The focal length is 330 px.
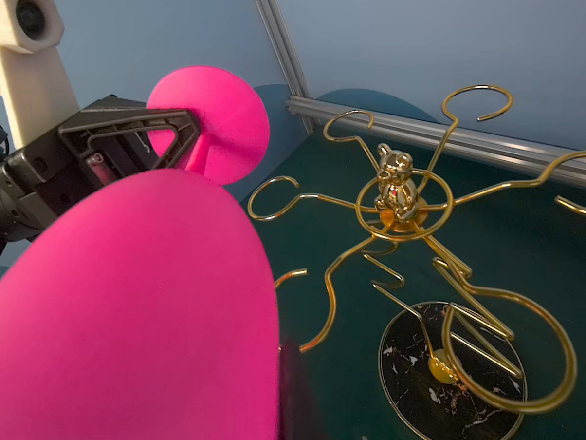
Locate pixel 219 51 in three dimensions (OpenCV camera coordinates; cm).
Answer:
(-16.8, -36.1, 69.9)

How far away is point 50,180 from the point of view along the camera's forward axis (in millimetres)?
167

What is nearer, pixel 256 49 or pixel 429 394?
pixel 429 394

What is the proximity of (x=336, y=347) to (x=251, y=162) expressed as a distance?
15.20 inches

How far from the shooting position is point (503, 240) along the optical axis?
51.7cm

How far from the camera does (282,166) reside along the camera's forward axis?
84.0 cm

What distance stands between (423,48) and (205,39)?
44.4 cm

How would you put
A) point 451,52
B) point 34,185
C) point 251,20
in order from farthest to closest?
point 251,20 → point 451,52 → point 34,185

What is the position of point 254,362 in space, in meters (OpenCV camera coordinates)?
(-0.008, 0.027, 0.072)

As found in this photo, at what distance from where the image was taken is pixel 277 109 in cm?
84.6

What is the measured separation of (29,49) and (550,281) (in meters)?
0.584

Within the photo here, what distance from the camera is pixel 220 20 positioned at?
671 mm

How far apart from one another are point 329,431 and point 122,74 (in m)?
0.654

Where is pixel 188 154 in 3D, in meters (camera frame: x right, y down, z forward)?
(-0.062, -0.037, 0.185)

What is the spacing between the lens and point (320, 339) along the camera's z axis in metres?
0.519

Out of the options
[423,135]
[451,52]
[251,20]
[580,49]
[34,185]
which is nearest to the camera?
[34,185]

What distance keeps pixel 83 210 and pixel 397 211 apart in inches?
7.97

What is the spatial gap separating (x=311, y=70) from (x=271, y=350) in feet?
2.650

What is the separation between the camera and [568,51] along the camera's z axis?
1.369ft

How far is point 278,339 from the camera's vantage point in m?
0.087

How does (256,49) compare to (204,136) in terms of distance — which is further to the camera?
(256,49)

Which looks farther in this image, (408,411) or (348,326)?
(348,326)

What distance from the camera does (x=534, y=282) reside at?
0.470 meters
